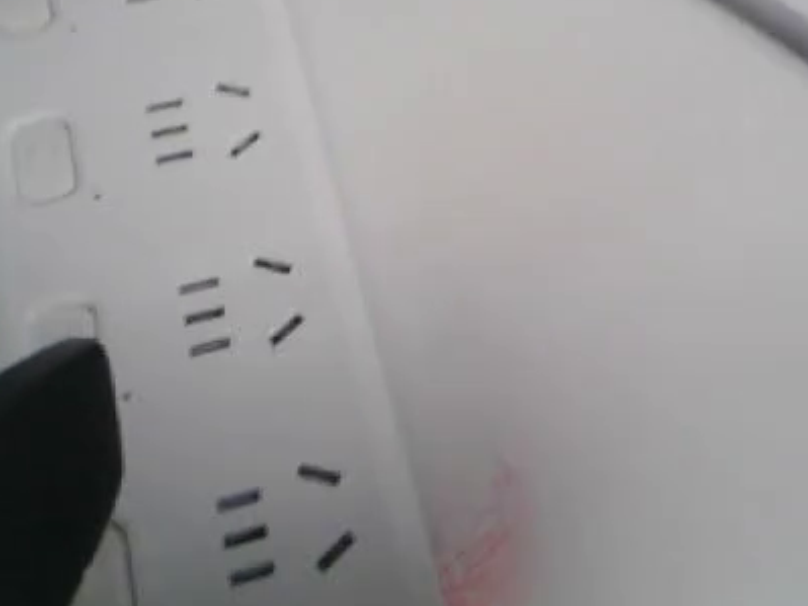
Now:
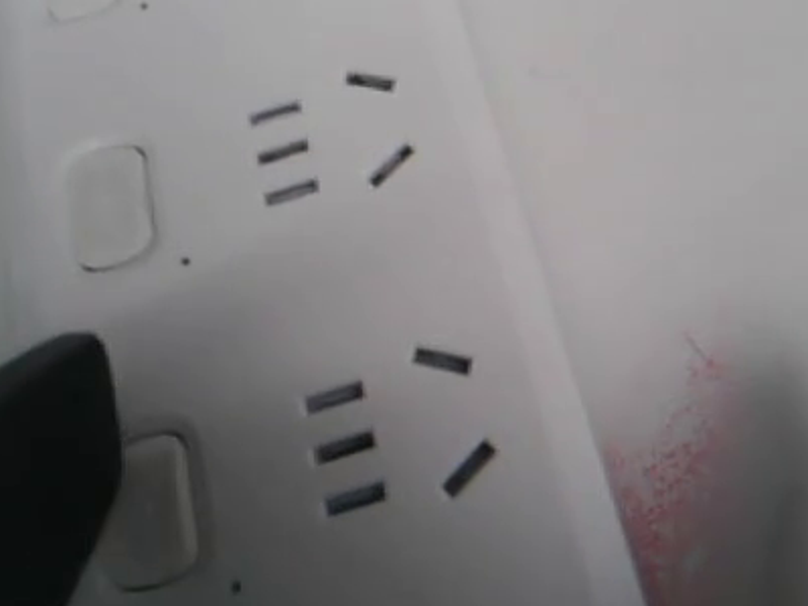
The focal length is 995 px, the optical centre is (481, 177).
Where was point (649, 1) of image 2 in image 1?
[475, 241]
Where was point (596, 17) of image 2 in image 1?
[438, 251]
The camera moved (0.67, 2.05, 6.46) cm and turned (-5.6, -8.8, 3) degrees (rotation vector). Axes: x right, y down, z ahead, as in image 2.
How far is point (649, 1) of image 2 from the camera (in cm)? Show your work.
Same point in image 1: (475, 241)
Lens distortion: small
Corrected for the turn = (475, 241) rotated by (5.6, 8.8, -3) degrees = (630, 140)
Parallax in y = 140 - 1 = 139 px
Pixels from centre = 140 - 177 = -37 px
Depth = (focal length * move down - pixels from centre * move ahead) / parallax = (995 * 2.05 - (-37) * 6.46) / 139 = (2039.75 - (-239.02)) / 139 = 2278.77 / 139 = 16.4 cm
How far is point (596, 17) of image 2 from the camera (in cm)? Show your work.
Same point in image 1: (438, 251)
Lens distortion: small
Corrected for the turn = (438, 251) rotated by (5.6, 8.8, -3) degrees = (593, 152)
Parallax in y = 152 - 17 = 135 px
Pixels from centre = 152 - 177 = -25 px
Depth = (focal length * move down - pixels from centre * move ahead) / parallax = (995 * 2.05 - (-25) * 6.46) / 135 = (2039.75 - (-161.5)) / 135 = 2201.25 / 135 = 16.3 cm
